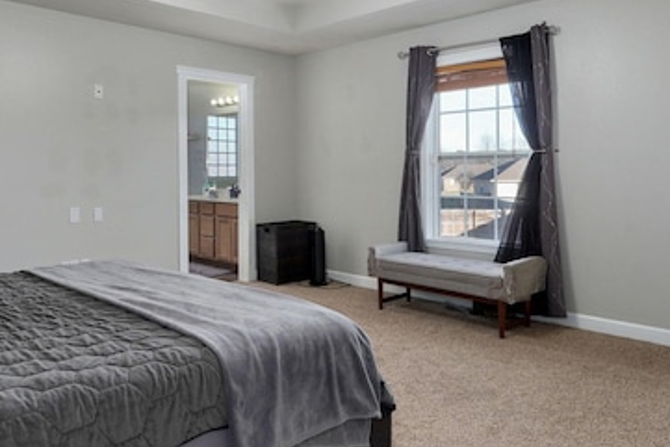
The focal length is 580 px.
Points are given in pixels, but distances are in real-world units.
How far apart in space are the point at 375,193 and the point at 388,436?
3440mm

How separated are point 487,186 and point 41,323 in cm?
383

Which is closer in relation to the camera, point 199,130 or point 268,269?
point 268,269

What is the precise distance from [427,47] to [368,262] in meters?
1.97

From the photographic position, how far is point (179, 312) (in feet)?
6.99

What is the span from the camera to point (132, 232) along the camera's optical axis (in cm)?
488

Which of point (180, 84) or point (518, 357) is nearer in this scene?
point (518, 357)

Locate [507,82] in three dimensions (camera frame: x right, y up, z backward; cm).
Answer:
(138, 116, -474)

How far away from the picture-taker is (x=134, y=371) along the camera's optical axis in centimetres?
161

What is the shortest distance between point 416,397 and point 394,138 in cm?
285

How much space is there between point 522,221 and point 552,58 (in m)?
1.25

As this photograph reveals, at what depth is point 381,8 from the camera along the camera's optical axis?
4557 mm

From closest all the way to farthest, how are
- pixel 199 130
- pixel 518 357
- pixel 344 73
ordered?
pixel 518 357
pixel 344 73
pixel 199 130

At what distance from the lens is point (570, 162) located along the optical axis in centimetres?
443

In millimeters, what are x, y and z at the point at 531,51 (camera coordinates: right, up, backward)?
(1472, 1320, -4416)

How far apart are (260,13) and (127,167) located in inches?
70.5

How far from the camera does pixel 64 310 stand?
7.23ft

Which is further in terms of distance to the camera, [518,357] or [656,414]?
[518,357]

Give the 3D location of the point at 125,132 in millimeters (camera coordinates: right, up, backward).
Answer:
(-1813, 786, -4752)

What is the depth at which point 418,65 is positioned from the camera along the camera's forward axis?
16.6ft

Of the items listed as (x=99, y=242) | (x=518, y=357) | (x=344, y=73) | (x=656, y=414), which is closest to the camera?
(x=656, y=414)

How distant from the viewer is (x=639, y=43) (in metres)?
4.02

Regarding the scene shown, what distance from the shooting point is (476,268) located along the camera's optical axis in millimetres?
4421
